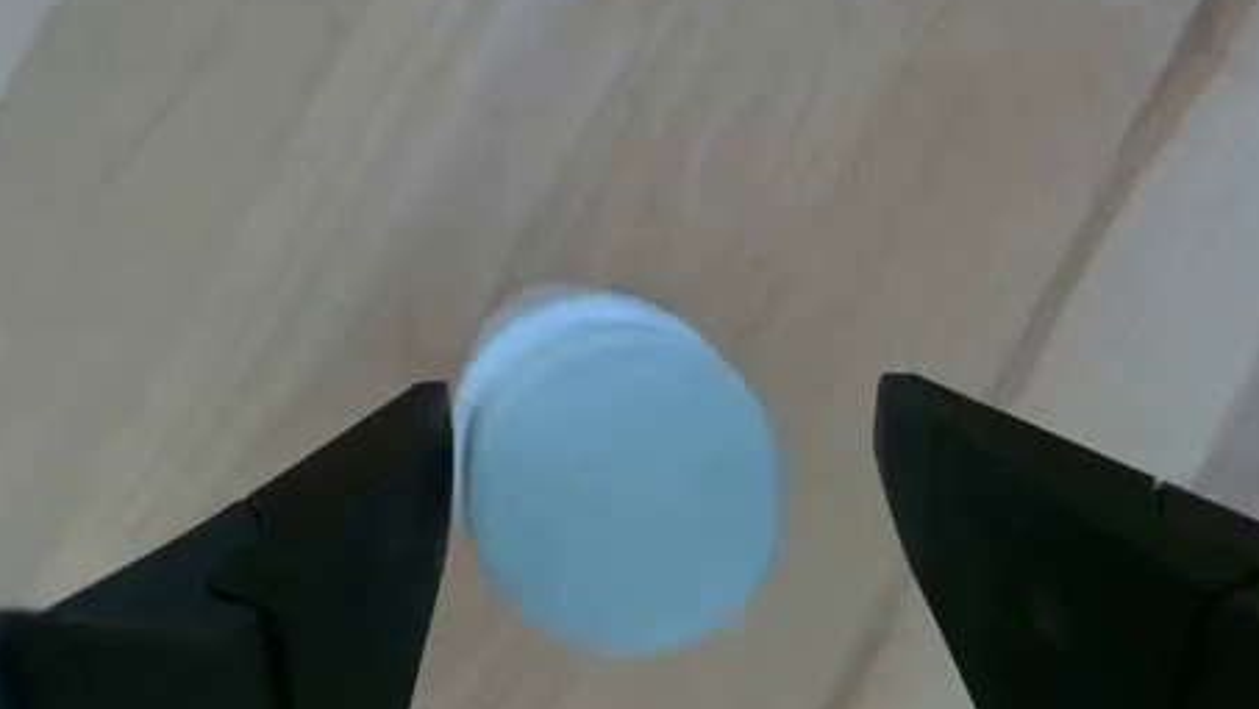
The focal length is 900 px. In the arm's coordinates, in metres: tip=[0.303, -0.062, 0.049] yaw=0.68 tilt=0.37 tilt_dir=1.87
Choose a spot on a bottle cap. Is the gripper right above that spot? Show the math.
Bottle cap: pixel (618, 468)
Where the gripper would land: (657, 405)
Offset right in the image ≈ -0.007 m
Offset up in the image ≈ -0.004 m
Image right, in the arm's axes = (cos(yaw), sin(yaw)) = (cos(0.68), sin(0.68)) = (0.778, 0.629)
Image up, in the arm's axes = (-sin(yaw), cos(yaw)) = (-0.629, 0.778)
Move = offset right × image right + offset up × image up = -0.007 × (0.778, 0.629) + (-0.004) × (-0.629, 0.778) = (-0.003, -0.008) m
Goal = tip + move = (0.303, -0.062) + (-0.003, -0.008) = (0.300, -0.070) m
Distance to move = √((-0.003)² + (-0.008)²) = 0.009 m
Lined up (within 0.02 m)? 0.009 < 0.02, so yes
